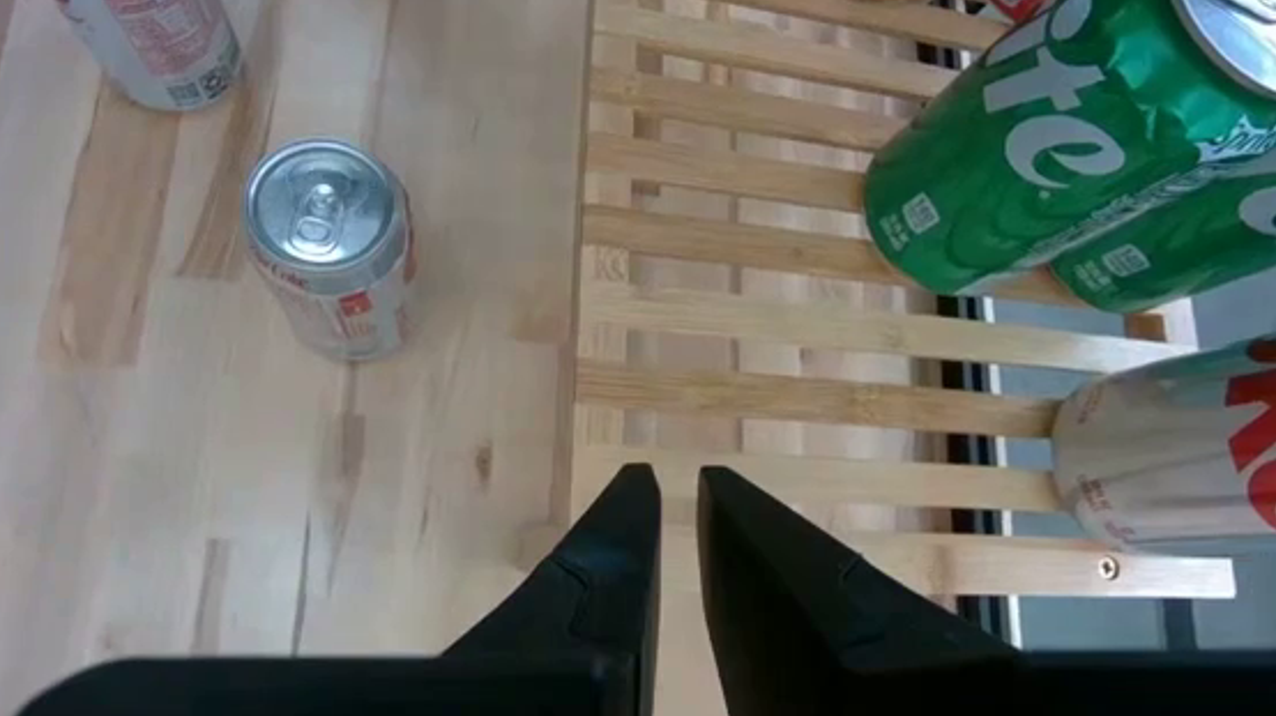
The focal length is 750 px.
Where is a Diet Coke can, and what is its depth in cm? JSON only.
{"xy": [1208, 440], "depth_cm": 20.8}
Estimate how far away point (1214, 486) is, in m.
0.209
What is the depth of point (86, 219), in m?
0.370
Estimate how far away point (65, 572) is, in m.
0.336
